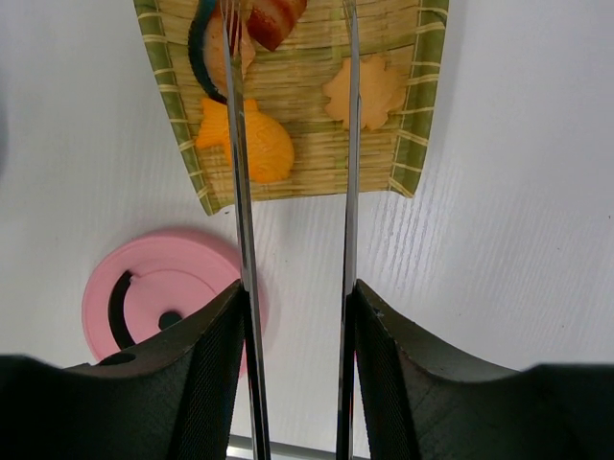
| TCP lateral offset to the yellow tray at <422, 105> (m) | right 0.068 |
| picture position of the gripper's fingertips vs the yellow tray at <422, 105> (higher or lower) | lower |
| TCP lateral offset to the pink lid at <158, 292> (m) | left 0.095 |
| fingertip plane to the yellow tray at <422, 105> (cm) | 10.7 |
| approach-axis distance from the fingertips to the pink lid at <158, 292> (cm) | 5.1 |
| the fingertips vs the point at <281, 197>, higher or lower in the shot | lower |
